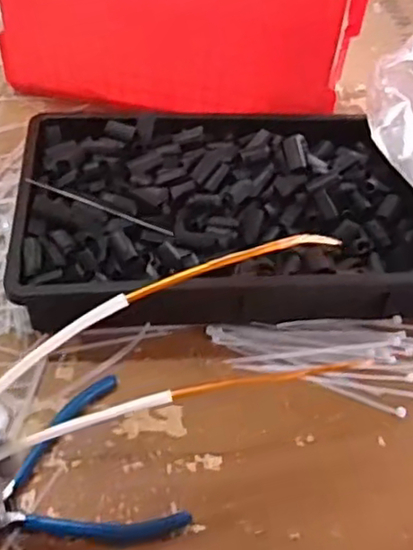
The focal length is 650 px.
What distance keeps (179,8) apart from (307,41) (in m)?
0.142

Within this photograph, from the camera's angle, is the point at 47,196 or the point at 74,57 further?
the point at 74,57

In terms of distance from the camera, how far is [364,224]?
0.613 metres

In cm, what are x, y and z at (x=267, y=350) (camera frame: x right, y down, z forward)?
(5.0, 6.1, 54.2)

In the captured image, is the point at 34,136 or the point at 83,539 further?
the point at 34,136

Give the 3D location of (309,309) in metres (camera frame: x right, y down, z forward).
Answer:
(0.088, 0.029, 0.561)

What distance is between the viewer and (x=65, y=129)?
0.642 metres

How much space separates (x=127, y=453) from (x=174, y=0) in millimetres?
468

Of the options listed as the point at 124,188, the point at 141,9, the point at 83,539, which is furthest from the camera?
the point at 141,9

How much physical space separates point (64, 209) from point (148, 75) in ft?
0.858

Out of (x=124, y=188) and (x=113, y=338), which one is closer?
(x=113, y=338)

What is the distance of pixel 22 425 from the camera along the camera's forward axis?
480 mm

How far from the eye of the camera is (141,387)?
51.3 cm

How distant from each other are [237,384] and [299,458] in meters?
0.074

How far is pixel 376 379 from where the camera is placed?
1.741 feet

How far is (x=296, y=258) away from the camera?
0.580m

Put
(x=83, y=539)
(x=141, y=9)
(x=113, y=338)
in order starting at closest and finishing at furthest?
(x=83, y=539)
(x=113, y=338)
(x=141, y=9)

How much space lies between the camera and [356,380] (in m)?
0.529

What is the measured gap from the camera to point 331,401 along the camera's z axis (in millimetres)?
516

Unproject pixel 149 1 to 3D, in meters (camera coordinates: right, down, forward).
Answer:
(-0.062, -0.295, 0.685)

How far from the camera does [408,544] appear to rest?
44.9 centimetres

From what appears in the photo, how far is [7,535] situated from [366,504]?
0.242m

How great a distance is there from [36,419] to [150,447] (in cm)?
8.6
